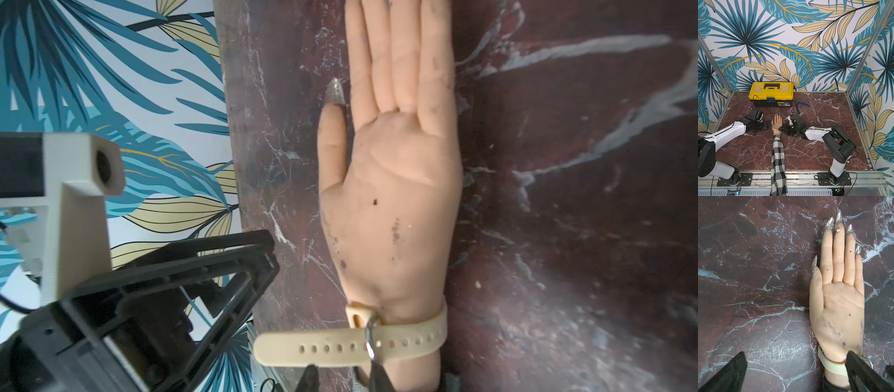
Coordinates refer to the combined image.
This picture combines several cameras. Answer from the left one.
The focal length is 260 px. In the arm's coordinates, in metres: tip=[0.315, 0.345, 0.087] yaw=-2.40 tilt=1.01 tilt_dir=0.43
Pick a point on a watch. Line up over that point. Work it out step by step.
Watch: pixel (403, 342)
Where the gripper would land: (418, 340)
Offset right in the picture: about -0.004 m
Offset up in the picture: about -0.001 m
Picture right, in the arm's axes = (cos(yaw), sin(yaw)) = (cos(-2.40), sin(-2.40)) = (-0.737, -0.675)
Picture up, in the arm's axes = (-sin(yaw), cos(yaw)) = (0.675, -0.737)
Move = offset right * picture right + offset up * picture up = -0.004 * (-0.737, -0.675) + (-0.001) * (0.675, -0.737) = (0.002, 0.003) m
Target = tip + move = (0.315, 0.345) + (0.002, 0.003) = (0.317, 0.348) m
Length of the move = sqrt(0.002^2 + 0.003^2) = 0.004 m
Lined up already (within 0.02 m)? 0.004 < 0.02, so yes
